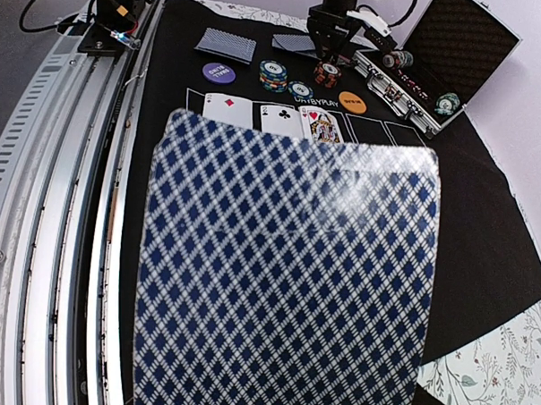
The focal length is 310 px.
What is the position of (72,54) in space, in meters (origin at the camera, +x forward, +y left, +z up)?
(0.336, 0.285, 0.211)

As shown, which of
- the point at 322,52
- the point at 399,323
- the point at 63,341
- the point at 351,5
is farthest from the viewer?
the point at 322,52

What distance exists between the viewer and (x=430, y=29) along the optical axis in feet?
1.708

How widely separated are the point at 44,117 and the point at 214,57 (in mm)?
248

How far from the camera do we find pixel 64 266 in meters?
0.213

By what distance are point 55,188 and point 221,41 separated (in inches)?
12.77

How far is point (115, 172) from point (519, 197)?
734 millimetres

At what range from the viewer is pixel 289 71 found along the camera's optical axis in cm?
44.6

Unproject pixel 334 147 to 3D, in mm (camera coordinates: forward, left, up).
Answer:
(62, -13, 11)

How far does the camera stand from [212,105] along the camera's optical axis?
0.348 meters

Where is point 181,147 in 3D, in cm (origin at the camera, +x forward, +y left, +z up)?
(5.7, 1.7, 1.1)

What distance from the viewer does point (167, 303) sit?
54 mm

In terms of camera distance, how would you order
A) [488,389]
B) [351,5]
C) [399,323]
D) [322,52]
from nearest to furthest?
1. [399,323]
2. [488,389]
3. [351,5]
4. [322,52]

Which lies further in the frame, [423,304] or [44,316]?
[44,316]

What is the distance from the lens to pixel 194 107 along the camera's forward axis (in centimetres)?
33.6

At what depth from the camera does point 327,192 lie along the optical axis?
6.0 cm

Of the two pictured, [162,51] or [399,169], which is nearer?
[399,169]

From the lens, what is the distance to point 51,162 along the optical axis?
0.254 meters

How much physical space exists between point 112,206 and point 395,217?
0.934 feet

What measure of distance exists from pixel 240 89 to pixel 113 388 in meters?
0.365

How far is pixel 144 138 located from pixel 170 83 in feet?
0.322

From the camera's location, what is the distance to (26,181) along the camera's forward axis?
0.234 metres

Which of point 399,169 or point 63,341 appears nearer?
point 399,169
